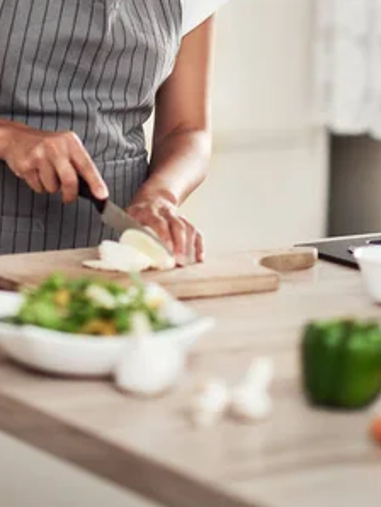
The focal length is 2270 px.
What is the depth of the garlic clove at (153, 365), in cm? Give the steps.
Opposite edges: (116, 366), (184, 366)
True size: about 6.2 cm
Size in pixels = 184 - 116 = 68 px
Distance = focal length * true size / size in pixels = 2270 * 6.2 / 68 = 207.0 cm
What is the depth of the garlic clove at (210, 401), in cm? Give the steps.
Opposite edges: (210, 380), (210, 426)
True size: about 4.1 cm
Size in pixels = 426 - 380 = 46 px
Distance = focal length * true size / size in pixels = 2270 * 4.1 / 46 = 202.3 cm
